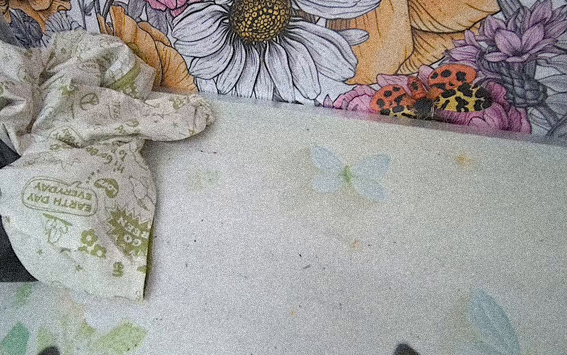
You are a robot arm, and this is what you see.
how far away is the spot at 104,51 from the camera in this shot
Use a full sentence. Judging by eye, the spot at 104,51 is 49 cm from the camera.
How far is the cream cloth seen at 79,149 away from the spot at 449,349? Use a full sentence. The cream cloth seen at 79,149 and the spot at 449,349 are 43 cm apart.
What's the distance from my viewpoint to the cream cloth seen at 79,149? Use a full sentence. Measured from the camera, the cream cloth seen at 79,149 is 37 cm away.
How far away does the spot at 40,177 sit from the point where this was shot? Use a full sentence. From the viewpoint of this photo, the spot at 40,177 is 32 cm away.
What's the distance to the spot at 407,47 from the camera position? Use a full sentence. The photo places the spot at 407,47 at a depth of 49 cm.
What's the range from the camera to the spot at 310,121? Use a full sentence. The spot at 310,121 has a depth from the camera of 53 cm.
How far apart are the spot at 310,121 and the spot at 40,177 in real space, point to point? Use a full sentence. The spot at 310,121 and the spot at 40,177 sit about 38 cm from each other.
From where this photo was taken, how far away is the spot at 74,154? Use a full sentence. The spot at 74,154 appears at a camera distance of 36 cm.
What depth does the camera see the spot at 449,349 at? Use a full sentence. The spot at 449,349 has a depth from the camera of 32 cm.
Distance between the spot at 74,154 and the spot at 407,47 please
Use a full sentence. In the real scene, the spot at 74,154 and the spot at 407,47 are separated by 46 cm, point to point.
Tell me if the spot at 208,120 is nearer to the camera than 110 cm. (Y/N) Y
